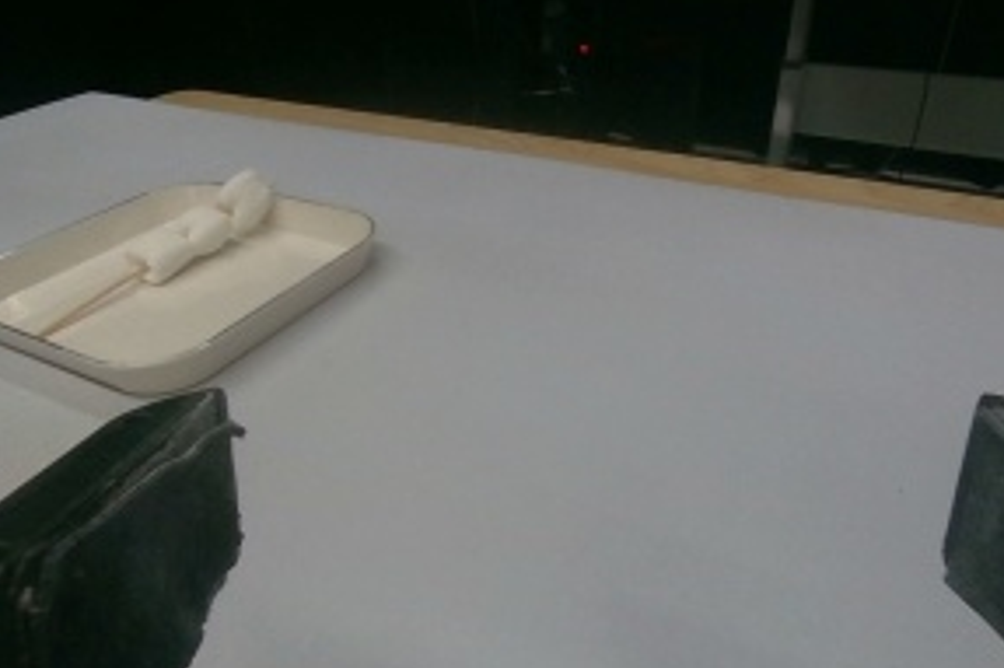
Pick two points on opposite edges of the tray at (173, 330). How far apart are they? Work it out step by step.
Real size: about 15.8 cm
Edges: (22, 352), (353, 210)
Apparent size = sqrt((353 - 22)^2 + (352 - 210)^2) = 360 px
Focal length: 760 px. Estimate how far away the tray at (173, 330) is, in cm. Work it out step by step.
Distance from the camera = focal length * real size / apparent size = 760 * 15.8 / 360 = 33.4 cm
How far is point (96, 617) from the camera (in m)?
0.062
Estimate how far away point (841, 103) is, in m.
1.639
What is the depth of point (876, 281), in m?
0.341
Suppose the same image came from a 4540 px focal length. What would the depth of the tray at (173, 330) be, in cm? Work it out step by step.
Distance from the camera = focal length * real size / apparent size = 4540 * 15.8 / 360 = 199.3 cm
